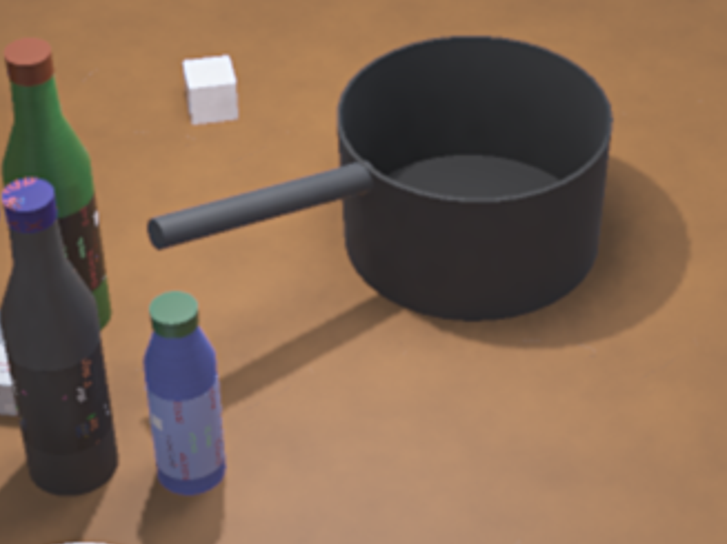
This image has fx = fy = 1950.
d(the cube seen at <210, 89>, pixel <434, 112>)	0.2 m
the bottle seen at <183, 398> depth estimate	1.2 m
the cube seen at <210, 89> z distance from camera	1.6 m
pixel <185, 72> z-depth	1.6 m
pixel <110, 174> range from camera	1.5 m
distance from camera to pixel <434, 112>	1.5 m
